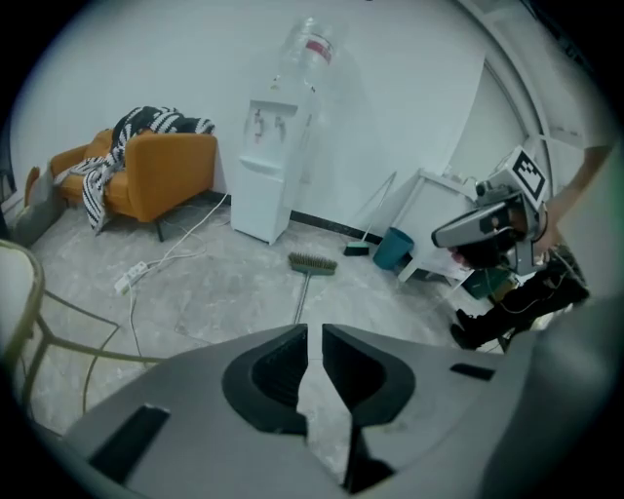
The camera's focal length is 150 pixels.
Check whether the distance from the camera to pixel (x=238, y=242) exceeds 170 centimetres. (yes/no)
No
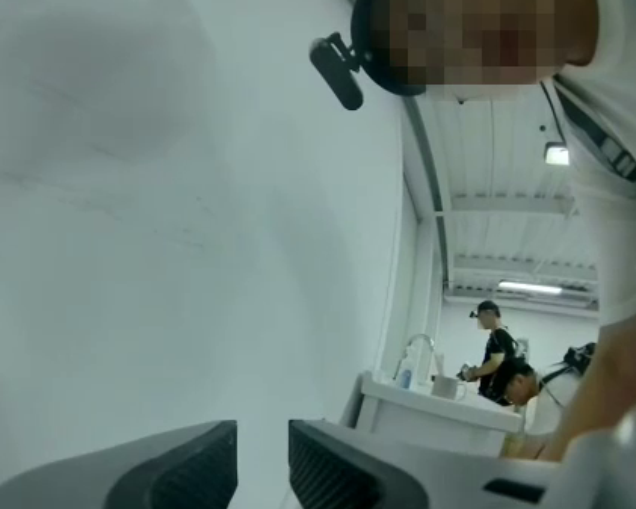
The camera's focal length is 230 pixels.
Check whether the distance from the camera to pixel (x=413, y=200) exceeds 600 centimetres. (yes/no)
No
